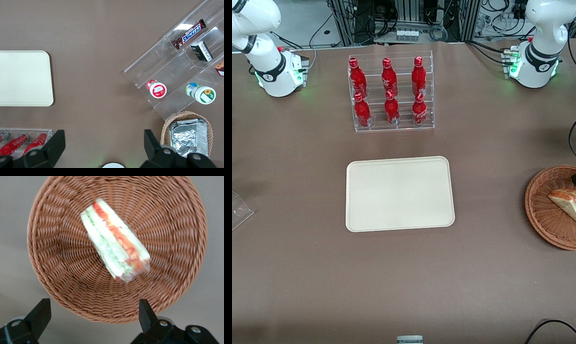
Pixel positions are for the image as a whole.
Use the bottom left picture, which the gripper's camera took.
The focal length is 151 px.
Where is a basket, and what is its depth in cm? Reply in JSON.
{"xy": [59, 285], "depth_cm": 27.0}
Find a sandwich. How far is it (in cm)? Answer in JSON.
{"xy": [114, 245], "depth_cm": 19.1}
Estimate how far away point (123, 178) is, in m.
0.260
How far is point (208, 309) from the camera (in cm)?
32.5
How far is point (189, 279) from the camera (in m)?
0.255
